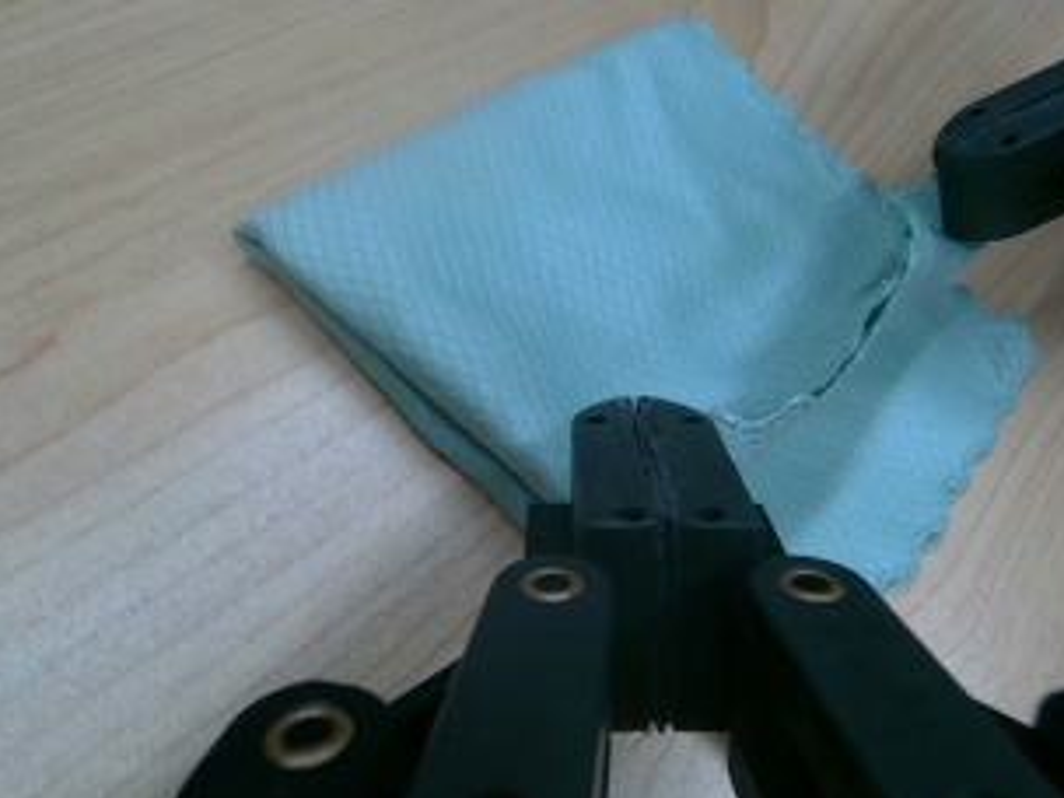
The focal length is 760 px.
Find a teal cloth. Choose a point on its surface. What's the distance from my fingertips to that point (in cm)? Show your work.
Where the fingertips would meet: pixel (625, 471), depth: about 11.4 cm
Teal cloth: pixel (614, 239), depth: about 15.9 cm
Forward = object depth - fingertip depth = 15.9 - 11.4 = 4.5 cm
Right of the fingertips: about 0.2 cm
Down from the fingertips: about -4.5 cm
Straight-line distance = sqrt(forward^2 + right^2 + down^2) = sqrt(4.5^2 + 0.2^2 + (-4.5)^2) = 6.4 cm
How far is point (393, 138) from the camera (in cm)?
16.9
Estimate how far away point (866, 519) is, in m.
0.13
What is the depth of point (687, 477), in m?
0.09
